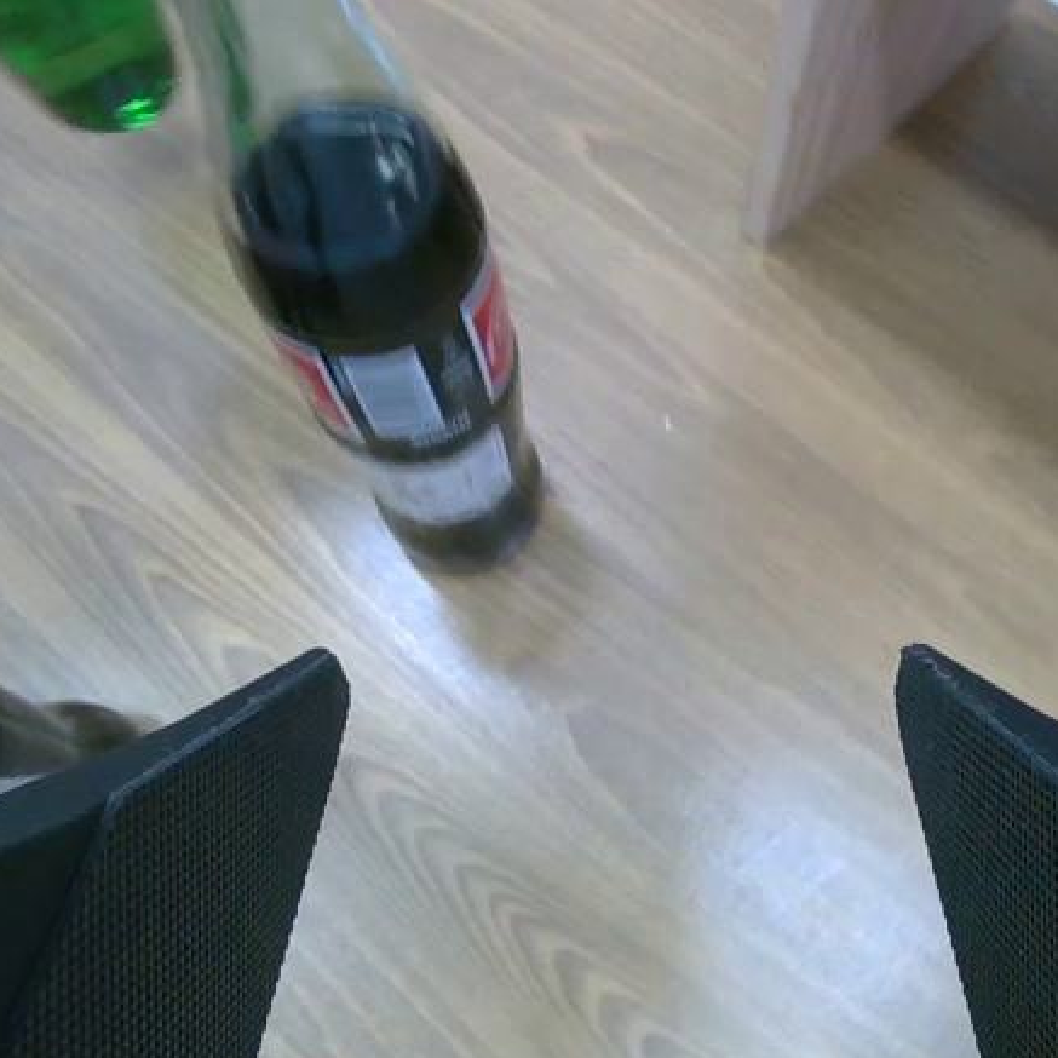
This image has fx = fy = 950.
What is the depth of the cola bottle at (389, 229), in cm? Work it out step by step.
True size ≈ 5.8 cm
Endpoints: (250, 299), (473, 187)
Apparent size = √((473 − 250)² + (299 − 187)²) = 250 px
Distance = focal length × true size / apparent size = 950 × 5.8 / 250 = 22.0 cm
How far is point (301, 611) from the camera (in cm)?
37.8
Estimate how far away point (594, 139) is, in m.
0.458
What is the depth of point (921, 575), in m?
0.390
